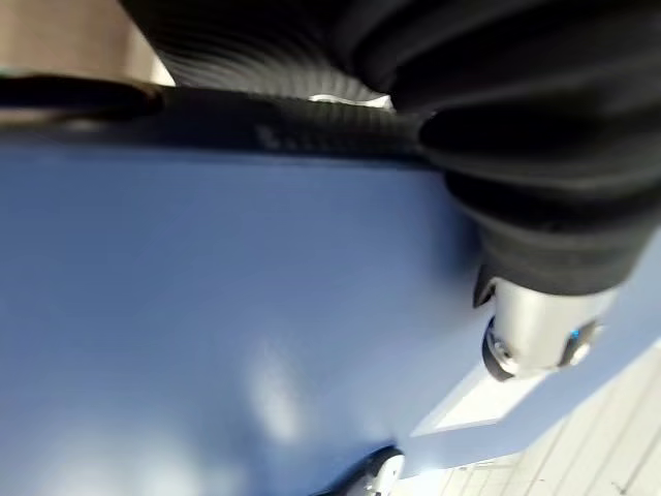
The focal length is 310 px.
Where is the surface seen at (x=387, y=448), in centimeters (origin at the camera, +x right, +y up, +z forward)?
(1.8, -7.3, 12.1)

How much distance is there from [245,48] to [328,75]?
3.9 cm

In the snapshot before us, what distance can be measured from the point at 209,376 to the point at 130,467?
0.134 ft

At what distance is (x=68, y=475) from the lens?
0.078m

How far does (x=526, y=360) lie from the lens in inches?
3.01

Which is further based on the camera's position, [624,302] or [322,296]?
[624,302]

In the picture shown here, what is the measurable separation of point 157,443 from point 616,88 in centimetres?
11.1

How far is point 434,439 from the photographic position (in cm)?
12.8

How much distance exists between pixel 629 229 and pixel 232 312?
66 mm

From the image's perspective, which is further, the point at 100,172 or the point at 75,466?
the point at 75,466

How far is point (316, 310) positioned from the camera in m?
0.069

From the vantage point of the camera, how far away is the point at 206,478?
97 millimetres

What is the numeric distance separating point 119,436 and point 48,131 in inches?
2.70

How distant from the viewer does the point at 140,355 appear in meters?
0.062

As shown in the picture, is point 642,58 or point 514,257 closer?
point 642,58

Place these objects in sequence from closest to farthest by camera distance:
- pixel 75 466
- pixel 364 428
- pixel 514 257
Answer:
pixel 514 257 < pixel 75 466 < pixel 364 428

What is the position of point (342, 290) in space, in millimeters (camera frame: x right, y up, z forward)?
(0, -7, 68)

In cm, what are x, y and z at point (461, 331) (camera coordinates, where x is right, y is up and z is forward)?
(3.4, -2.1, 8.8)

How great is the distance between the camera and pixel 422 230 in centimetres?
6.5

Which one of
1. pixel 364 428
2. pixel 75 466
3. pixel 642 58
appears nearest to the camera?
pixel 642 58

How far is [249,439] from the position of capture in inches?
3.54

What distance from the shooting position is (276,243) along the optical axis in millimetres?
57

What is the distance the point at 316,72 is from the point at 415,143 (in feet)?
0.304
